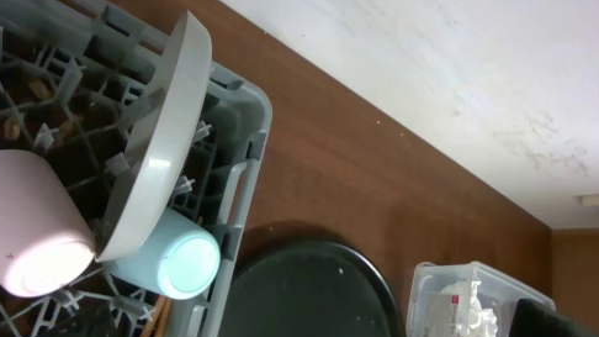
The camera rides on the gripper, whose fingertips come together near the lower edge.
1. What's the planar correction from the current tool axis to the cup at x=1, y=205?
19.9 cm left, then 5.2 cm down
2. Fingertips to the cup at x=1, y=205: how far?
25.4 cm
